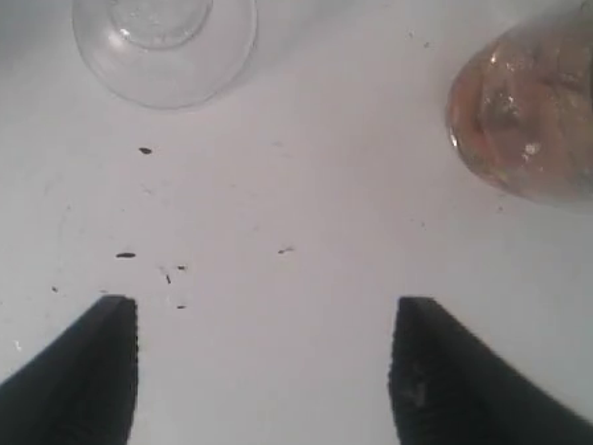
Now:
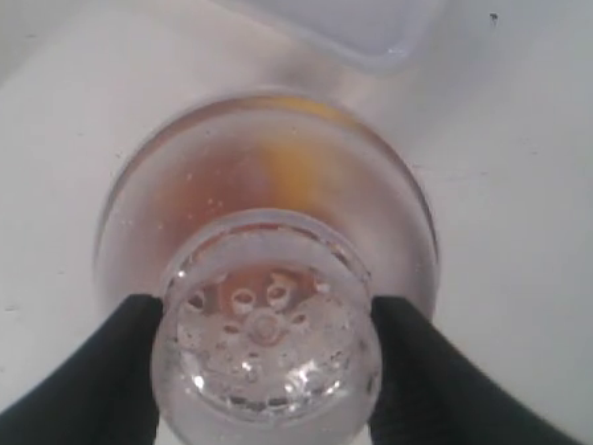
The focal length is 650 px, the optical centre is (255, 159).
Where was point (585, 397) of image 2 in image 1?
out of view
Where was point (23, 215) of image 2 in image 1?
[329, 71]
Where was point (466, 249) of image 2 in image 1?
out of view
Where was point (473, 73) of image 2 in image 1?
out of view
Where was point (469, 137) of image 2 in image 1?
out of view
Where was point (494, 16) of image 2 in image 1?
out of view
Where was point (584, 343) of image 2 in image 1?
out of view
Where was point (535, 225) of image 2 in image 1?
out of view
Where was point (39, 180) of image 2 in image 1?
[352, 44]
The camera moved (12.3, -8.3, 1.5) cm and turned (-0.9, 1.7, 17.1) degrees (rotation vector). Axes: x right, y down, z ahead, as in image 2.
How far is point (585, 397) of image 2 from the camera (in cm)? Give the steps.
Match in image 1: out of view, so can't triangulate
Depth by eye ~ 32.8 cm
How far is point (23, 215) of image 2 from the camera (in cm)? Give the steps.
Match in image 1: (329, 71)
Lens distortion: small
Corrected for the turn = (329, 71) rotated by (0.9, -1.7, -17.1) degrees = (279, 46)
Shift in x = 279 - 23 = 256 px
Pixels from centre = 279 - 255 = 24 px
Depth = (focal length * move right - pixels from centre * move ahead) / shift = (650 * 12.3 - 24 * 1.5) / 256 = (7995 - 36) / 256 = 7959 / 256 = 31.1 cm
